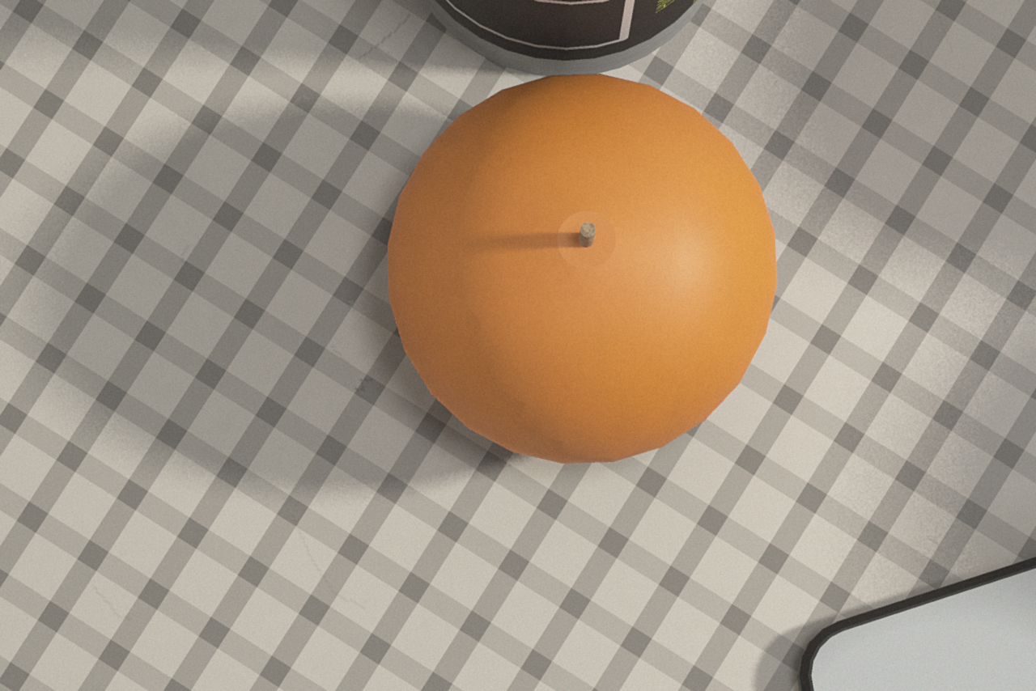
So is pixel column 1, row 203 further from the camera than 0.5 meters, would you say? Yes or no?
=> yes
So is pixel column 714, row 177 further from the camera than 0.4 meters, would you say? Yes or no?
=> yes
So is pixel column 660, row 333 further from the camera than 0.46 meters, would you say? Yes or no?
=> yes
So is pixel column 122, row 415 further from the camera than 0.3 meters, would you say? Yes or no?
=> yes
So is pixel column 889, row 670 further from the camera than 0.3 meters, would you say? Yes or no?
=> yes
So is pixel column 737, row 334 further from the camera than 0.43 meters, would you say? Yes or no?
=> yes
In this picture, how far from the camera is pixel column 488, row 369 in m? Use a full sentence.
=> Seen from the camera, pixel column 488, row 369 lies at a depth of 0.632 meters.
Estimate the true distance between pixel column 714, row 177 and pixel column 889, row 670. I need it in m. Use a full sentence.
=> Pixel column 889, row 670 lies at a distance from pixel column 714, row 177 of about 0.097 meters.
